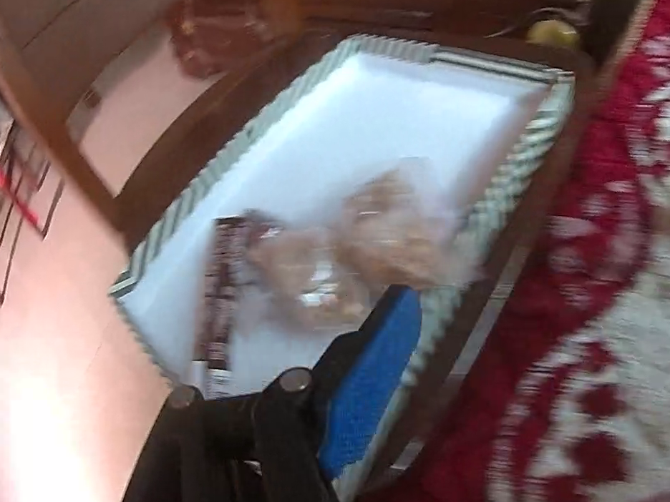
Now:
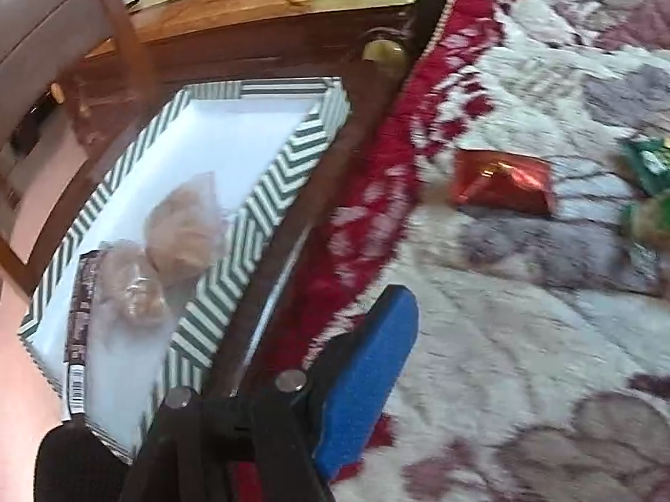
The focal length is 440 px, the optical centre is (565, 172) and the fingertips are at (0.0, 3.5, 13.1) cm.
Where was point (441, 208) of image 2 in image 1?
out of view
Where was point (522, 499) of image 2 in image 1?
out of view
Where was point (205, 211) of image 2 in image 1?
[425, 210]
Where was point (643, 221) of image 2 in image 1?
out of view
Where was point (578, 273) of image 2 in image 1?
out of view
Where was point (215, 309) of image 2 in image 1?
[430, 327]
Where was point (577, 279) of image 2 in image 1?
out of view
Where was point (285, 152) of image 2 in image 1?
[514, 151]
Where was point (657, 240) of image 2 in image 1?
out of view
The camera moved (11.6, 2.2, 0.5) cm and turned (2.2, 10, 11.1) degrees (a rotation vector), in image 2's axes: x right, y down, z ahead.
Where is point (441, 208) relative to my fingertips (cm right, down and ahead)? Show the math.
In image 1: out of view, so can't triangulate
Estimated depth ≈ 28.7 cm
Right of the camera ≈ -8.4 cm
Down from the camera ≈ 2.4 cm
Offset = (right, down, depth) - fingertips = (-8.4, 2.4, 28.7) - (0.0, 3.5, 13.1) = (-8.4, -1.1, 15.6) cm
Would the fingertips close on that exact spot? no
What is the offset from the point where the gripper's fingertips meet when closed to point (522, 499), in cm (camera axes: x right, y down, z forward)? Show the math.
In image 1: out of view, so can't triangulate
Estimated depth ≈ 16.2 cm
Right of the camera ≈ -2.0 cm
Down from the camera ≈ 15.1 cm
Offset = (right, down, depth) - fingertips = (-2.0, 15.1, 16.2) - (0.0, 3.5, 13.1) = (-2.0, 11.6, 3.1) cm
Would the fingertips close on that exact spot? no
